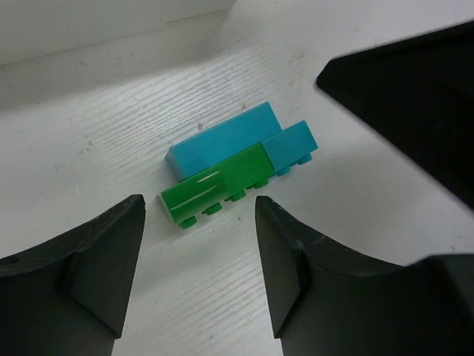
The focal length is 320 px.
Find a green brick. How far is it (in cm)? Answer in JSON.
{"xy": [196, 195], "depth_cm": 16.8}
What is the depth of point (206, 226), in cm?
20.5
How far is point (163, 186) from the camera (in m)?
0.202
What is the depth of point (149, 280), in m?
0.194
